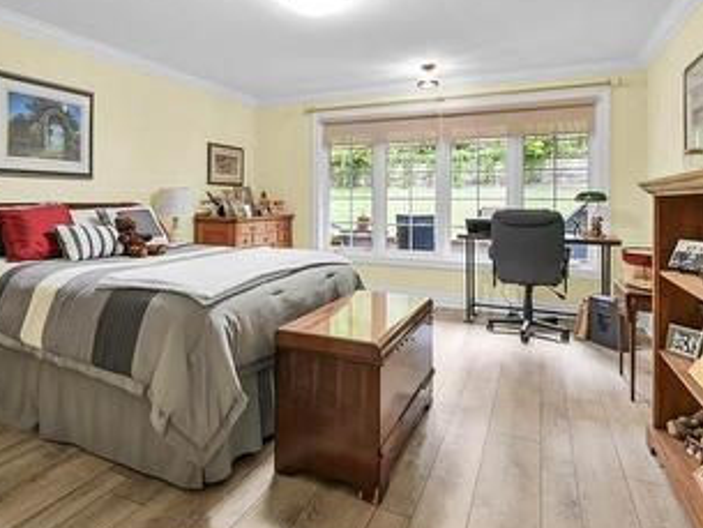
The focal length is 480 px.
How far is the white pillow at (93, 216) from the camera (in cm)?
342.1
